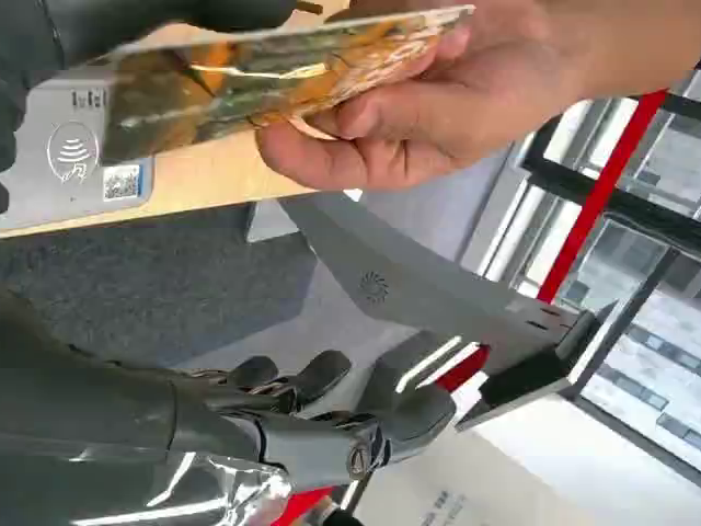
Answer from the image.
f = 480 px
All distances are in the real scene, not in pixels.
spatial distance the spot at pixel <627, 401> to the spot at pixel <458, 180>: 204.0 cm
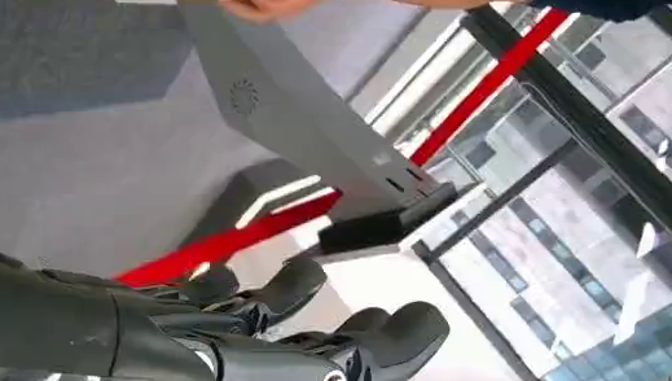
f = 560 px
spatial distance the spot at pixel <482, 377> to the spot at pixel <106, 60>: 283.6 cm
